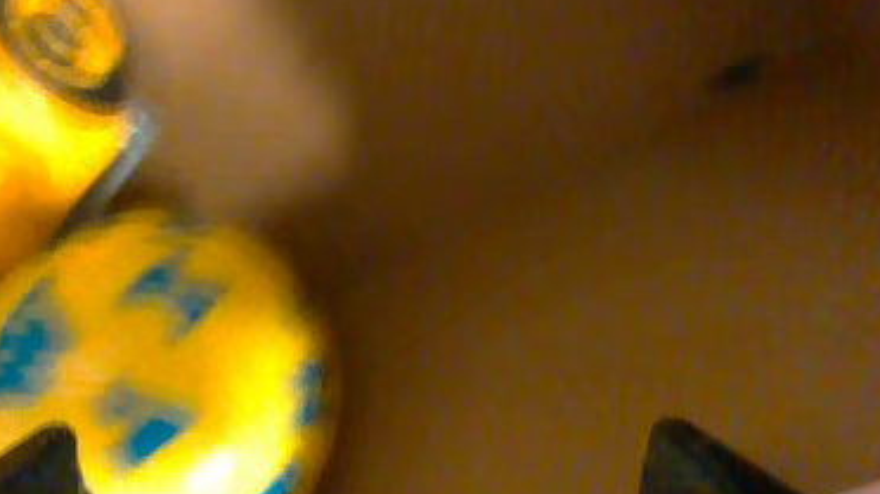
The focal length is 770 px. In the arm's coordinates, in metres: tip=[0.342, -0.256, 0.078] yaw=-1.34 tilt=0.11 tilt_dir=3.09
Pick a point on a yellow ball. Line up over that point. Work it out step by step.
Yellow ball: at (145, 341)
Spot straight below the gripper: (381, 142)
Offset right in the image ≈ -0.037 m
Offset up in the image ≈ -0.007 m
Image right, in the arm's axes = (cos(yaw), sin(yaw)) = (cos(-1.34), sin(-1.34)) = (0.229, -0.973)
Image up, in the arm's axes = (-sin(yaw), cos(yaw)) = (0.973, 0.229)
Move = offset right × image right + offset up × image up = -0.037 × (0.229, -0.973) + (-0.007) × (0.973, 0.229) = (-0.015, 0.034) m
New position = tip + move = (0.342, -0.256) + (-0.015, 0.034) = (0.327, -0.222) m
Length of the move = √((-0.015)² + 0.034²) = 0.037 m
Lined up before moving (within 0.02 m)? 0.037 ≥ 0.02, so no
